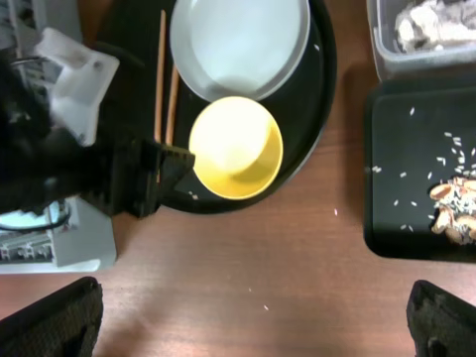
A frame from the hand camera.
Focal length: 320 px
forward fingertip travel left to the black tray seen at <407, 142> (mm): 277
lateral gap from the gripper to the black tray seen at <407, 142> (mm): right 172
